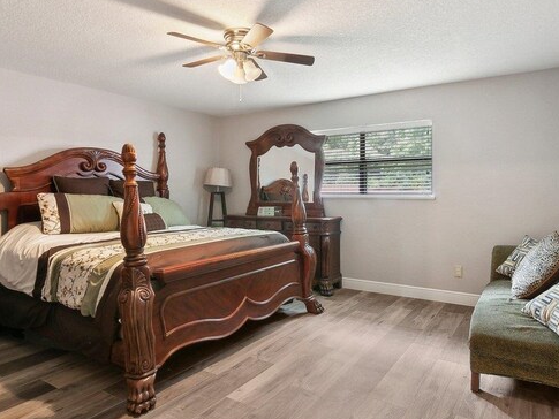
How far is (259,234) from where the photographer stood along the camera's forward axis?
3297 millimetres

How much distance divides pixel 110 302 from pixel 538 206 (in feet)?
11.4

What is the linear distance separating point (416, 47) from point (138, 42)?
6.59ft

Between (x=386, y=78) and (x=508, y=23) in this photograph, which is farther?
(x=386, y=78)

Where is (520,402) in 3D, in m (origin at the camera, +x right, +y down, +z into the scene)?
(1.29, 1.04, 1.96)

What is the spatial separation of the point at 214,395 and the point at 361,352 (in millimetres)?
1069

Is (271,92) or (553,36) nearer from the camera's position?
(553,36)

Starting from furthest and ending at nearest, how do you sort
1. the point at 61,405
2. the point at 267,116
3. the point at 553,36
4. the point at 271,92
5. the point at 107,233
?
1. the point at 267,116
2. the point at 271,92
3. the point at 107,233
4. the point at 553,36
5. the point at 61,405

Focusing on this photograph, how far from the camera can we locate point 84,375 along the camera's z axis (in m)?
2.38

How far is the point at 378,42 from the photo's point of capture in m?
2.66

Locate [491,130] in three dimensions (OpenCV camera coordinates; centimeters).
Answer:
(199, -74, 346)

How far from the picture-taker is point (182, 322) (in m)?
2.31

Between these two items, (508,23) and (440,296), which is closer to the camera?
(508,23)

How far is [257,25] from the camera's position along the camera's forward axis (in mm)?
2132

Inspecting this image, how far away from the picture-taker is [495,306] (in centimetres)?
234

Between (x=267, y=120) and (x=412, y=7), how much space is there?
2937 mm

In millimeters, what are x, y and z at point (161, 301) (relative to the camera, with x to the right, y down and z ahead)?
(-670, 525, 2182)

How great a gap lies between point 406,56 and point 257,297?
223cm

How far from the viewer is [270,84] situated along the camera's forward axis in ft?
12.3

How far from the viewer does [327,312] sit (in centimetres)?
354

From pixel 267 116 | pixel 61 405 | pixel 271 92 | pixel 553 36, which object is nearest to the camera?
pixel 61 405

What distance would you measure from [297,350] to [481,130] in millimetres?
2645

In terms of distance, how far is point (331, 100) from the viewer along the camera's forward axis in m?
4.40
